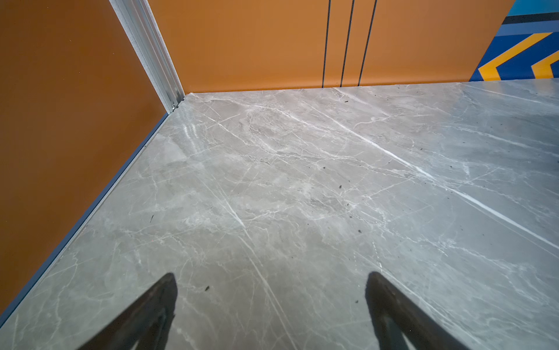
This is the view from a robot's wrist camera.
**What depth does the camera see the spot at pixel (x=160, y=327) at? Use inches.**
3.2 inches

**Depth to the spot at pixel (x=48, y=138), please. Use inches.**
9.7 inches

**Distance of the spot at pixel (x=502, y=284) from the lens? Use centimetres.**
15.2 centimetres

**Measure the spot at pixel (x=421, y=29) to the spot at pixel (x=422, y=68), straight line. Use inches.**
2.6 inches

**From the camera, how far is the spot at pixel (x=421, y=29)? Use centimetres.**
33.8 centimetres

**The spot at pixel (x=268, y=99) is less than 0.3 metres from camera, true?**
No

